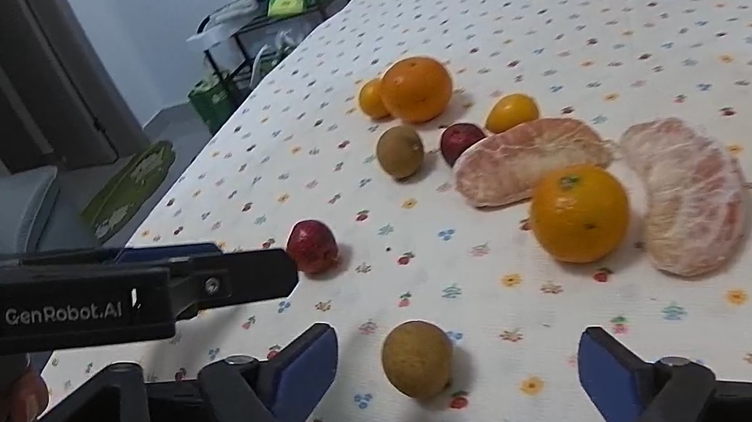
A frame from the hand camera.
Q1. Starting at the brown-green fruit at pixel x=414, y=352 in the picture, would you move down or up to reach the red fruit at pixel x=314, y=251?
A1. Up.

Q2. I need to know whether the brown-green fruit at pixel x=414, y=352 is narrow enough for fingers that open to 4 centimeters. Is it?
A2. Yes.

